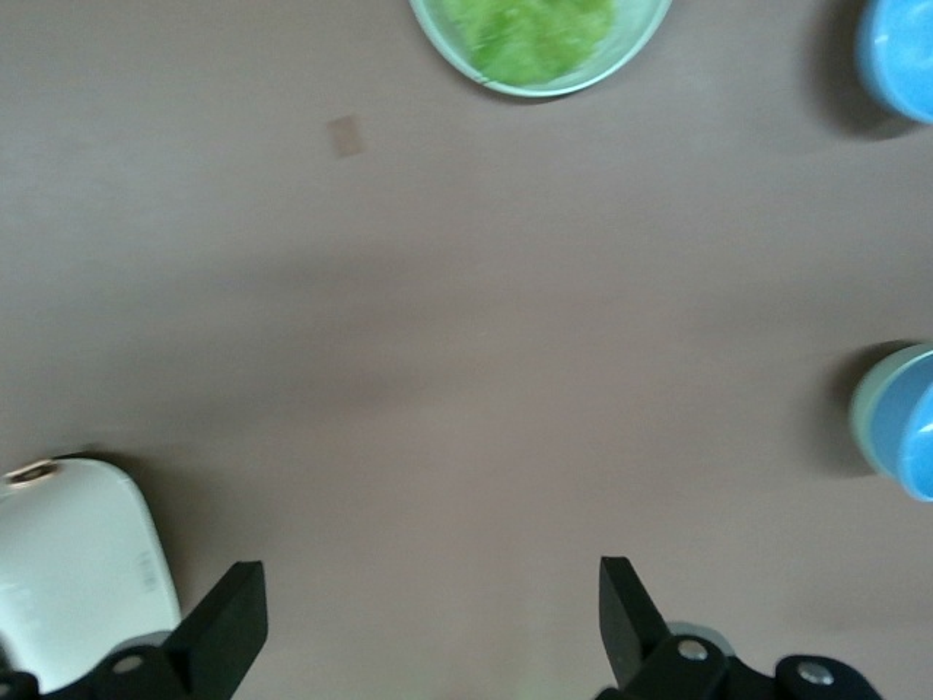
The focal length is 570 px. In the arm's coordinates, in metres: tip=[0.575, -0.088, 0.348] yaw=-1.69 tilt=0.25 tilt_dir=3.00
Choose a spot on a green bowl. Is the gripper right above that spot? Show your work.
Green bowl: at (607, 54)
Spot straight below the gripper: (460, 293)
Offset right in the picture ≈ 0.116 m
Offset up in the picture ≈ 0.185 m
Picture right, in the arm's axes = (cos(yaw), sin(yaw)) = (cos(-1.69), sin(-1.69)) = (-0.119, -0.993)
Picture up, in the arm's axes = (-sin(yaw), cos(yaw)) = (0.993, -0.119)
Move = offset right × picture right + offset up × picture up = 0.116 × (-0.119, -0.993) + 0.185 × (0.993, -0.119) = (0.170, -0.137) m
Target = tip + move = (0.575, -0.088) + (0.170, -0.137) = (0.745, -0.225) m
Length of the move = √(0.170² + (-0.137)²) = 0.218 m
Lined up (within 0.02 m)? 0.218 ≥ 0.02, so no
